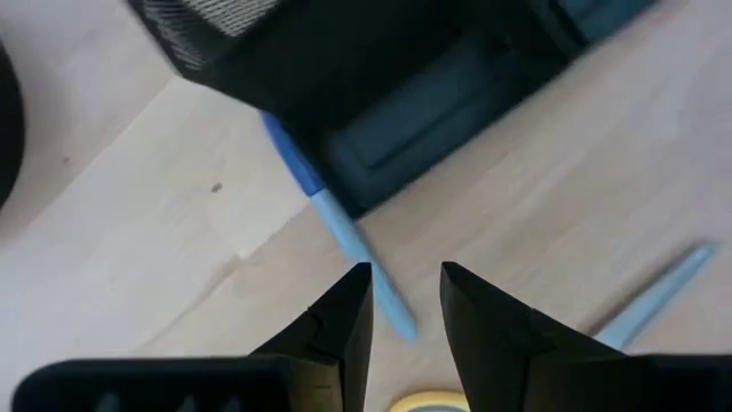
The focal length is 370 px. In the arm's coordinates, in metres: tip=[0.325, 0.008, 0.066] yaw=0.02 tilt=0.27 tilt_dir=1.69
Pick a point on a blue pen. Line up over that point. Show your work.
Blue pen: pixel (341, 227)
Spot straight below the gripper: (394, 236)
Gap right in the picture ≈ -0.026 m
Gap up in the picture ≈ 0.006 m
Picture right, in the arm's axes = (cos(yaw), sin(yaw)) = (cos(0.02), sin(0.02)) = (1.000, 0.020)
Picture up, in the arm's axes = (-sin(yaw), cos(yaw)) = (-0.020, 1.000)
Move = gap right × picture right + gap up × picture up = -0.026 × (1.000, 0.020) + 0.006 × (-0.020, 1.000) = (-0.026, 0.005) m
New position = tip + move = (0.325, 0.008) + (-0.026, 0.005) = (0.299, 0.013) m
Distance to move = √((-0.026)² + 0.005²) = 0.026 m
Already lined up (within 0.02 m)? 0.026 ≥ 0.02, so no
